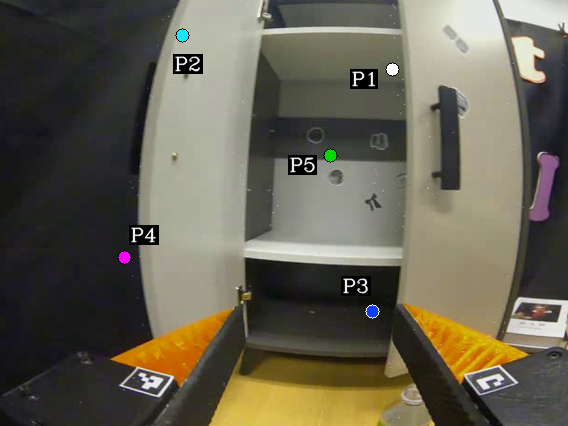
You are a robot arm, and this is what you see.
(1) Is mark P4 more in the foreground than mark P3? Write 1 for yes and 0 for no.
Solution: 0
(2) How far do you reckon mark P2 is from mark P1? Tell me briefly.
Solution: Roughly 21.6 inches.
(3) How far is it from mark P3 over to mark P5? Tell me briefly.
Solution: They're about 17.8 inches apart.
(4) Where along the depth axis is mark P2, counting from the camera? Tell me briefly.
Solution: 8.7 inches or so.
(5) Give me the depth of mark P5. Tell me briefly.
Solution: Mark P5 sits about 29.1 inches away.
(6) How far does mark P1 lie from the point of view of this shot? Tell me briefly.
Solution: Maybe 23.6 inches.
